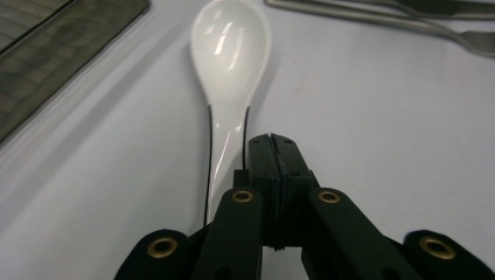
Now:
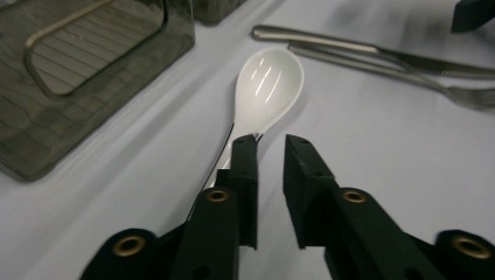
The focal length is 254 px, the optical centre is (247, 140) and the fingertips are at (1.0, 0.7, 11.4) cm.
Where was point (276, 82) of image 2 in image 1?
[240, 42]
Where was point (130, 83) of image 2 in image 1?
[70, 59]
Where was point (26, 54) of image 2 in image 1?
out of view
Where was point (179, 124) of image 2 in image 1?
[133, 104]
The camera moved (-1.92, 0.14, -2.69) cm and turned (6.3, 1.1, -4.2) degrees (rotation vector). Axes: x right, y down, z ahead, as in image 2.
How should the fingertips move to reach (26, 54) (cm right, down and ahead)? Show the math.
Match in image 1: out of view, so can't triangulate
Depth by eye ≈ 9.9 cm
Right of the camera = (x - centre x) · depth / focal length = (26 - 247) · 9.9 / 254 = -8.6 cm
Down from the camera = (y - centre y) · depth / focal length = (54 - 140) · 9.9 / 254 = -3.4 cm
Offset = (right, down, depth) - fingertips = (-8.6, -3.4, 9.9) - (1.0, 0.7, 11.4) = (-9.6, -4.1, -1.5) cm
Between the fingers? no
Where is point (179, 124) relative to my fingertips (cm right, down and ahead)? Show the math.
Match in image 1: (133, 104)
Lens distortion: small
Corrected for the turn = (133, 104) rotated by (-6.3, -1.1, 4.2) degrees = (130, 124)
Shift in x = 130 - 179 = -49 px
Pixels from centre = 130 - 247 = -117 px
Depth = (focal length · move right - pixels from centre · move ahead) / shift = (254 · (-1.92) - (-117) · (-2.69)) / (-49) = (-487.68 - 314.73) / (-49) = -802.41 / (-49) = 16.4 cm
Right of the camera = (x - centre x) · depth / focal length = (179 - 247) · 16.4 / 254 = -4.4 cm
Down from the camera = (y - centre y) · depth / focal length = (124 - 140) · 16.4 / 254 = -1.0 cm
Offset = (right, down, depth) - fingertips = (-4.4, -1.0, 16.4) - (1.0, 0.7, 11.4) = (-5.4, -1.7, 5.0) cm
Between the fingers? no
